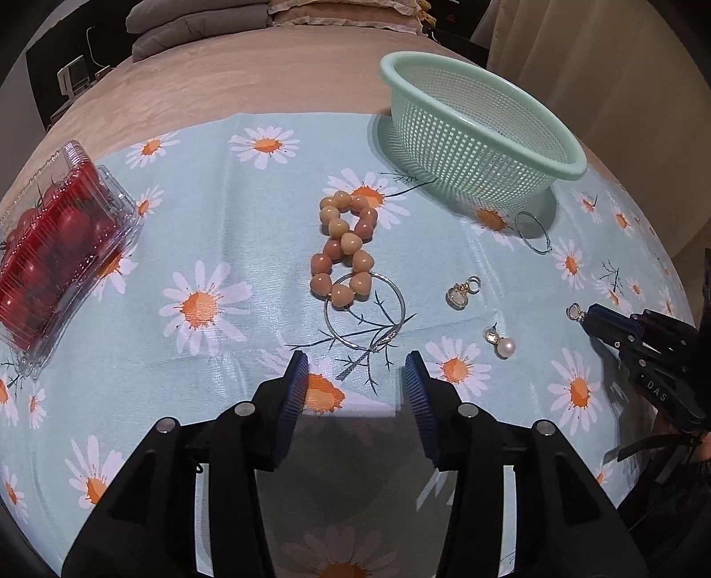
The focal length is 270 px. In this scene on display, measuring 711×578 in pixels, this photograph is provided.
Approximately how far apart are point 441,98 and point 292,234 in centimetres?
26.2

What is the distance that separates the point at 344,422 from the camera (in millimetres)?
117

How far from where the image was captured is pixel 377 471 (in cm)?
10.6

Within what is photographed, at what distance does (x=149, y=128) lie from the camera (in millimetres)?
210

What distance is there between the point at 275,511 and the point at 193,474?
0.170ft

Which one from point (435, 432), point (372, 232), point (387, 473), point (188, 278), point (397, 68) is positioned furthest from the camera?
point (397, 68)

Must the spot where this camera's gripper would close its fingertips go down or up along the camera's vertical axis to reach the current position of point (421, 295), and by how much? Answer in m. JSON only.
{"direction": "up", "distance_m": 0.031}

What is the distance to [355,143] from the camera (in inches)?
8.51

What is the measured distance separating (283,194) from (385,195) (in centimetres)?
7.3

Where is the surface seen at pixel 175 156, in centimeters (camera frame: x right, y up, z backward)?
(-15.9, 11.8, -18.3)

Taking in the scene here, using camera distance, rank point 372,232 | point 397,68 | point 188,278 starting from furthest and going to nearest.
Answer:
1. point 397,68
2. point 372,232
3. point 188,278

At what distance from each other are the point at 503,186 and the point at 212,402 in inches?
9.17

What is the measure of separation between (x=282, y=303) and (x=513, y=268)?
0.163 metres

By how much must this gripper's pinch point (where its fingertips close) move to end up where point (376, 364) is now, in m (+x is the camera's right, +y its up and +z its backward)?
(0.011, -0.003, -0.004)

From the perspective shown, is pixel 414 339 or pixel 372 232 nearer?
pixel 414 339

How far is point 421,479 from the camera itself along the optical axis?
0.349 feet

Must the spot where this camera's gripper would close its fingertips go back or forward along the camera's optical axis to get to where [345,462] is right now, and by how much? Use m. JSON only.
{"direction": "back", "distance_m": 0.024}

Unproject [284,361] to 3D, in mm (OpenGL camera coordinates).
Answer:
(-34, -34, -126)

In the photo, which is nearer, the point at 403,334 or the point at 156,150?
the point at 403,334

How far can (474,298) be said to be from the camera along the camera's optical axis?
164mm

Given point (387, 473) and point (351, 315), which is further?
point (351, 315)

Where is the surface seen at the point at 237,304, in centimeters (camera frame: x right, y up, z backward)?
(-6.2, -0.8, -13.4)

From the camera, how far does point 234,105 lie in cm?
23.3

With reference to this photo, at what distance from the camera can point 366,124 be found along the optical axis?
23.5cm

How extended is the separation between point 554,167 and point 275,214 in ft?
0.623

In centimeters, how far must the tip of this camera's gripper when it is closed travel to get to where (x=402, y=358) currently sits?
2.6

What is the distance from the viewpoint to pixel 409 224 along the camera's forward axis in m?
0.181
